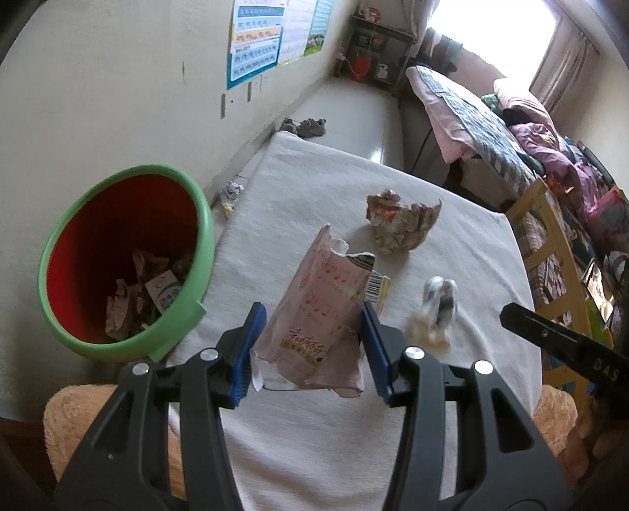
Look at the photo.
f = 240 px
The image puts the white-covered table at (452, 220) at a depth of 365 mm.
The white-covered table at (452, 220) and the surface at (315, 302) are 368 mm apart.
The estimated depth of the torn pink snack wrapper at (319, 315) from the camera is 90 mm.
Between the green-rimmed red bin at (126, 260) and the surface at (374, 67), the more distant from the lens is the surface at (374, 67).
